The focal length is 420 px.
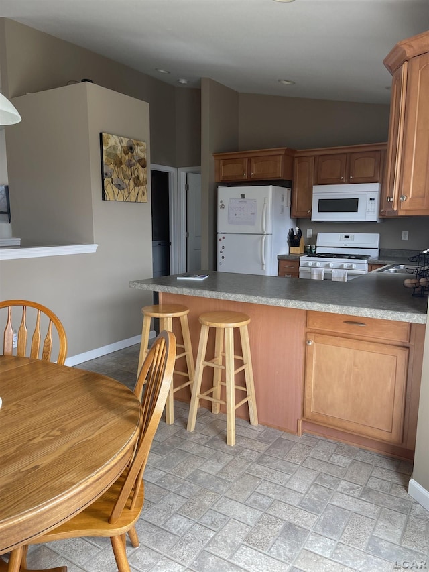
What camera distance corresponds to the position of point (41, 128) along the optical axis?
3.94m

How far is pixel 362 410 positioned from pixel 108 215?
9.09 feet

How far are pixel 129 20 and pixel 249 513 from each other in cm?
378

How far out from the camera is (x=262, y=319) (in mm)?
2557

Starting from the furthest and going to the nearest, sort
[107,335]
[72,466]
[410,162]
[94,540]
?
[107,335] > [410,162] > [94,540] > [72,466]

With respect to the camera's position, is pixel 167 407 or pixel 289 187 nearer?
pixel 167 407

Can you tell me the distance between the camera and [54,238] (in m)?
4.01

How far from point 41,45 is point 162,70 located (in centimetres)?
149

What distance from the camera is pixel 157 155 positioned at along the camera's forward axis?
18.9ft

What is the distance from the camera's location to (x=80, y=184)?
378 centimetres

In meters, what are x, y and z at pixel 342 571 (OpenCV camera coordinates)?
(0.46, 1.03, 1.53)

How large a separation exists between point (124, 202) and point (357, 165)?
257cm

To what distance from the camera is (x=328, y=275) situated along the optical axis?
473 cm

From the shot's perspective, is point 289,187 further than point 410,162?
Yes

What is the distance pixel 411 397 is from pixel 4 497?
1.89 meters

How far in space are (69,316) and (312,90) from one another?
364cm

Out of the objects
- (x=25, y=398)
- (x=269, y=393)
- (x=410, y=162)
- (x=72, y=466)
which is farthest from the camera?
(x=269, y=393)

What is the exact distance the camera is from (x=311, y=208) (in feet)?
16.8

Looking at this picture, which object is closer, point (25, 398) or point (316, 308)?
point (25, 398)

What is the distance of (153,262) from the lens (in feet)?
22.2

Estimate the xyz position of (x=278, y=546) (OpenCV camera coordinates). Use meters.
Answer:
(0.25, 1.02, 1.65)

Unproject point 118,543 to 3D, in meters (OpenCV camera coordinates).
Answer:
(-0.28, 0.75, 1.23)

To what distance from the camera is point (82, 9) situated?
3.50 metres
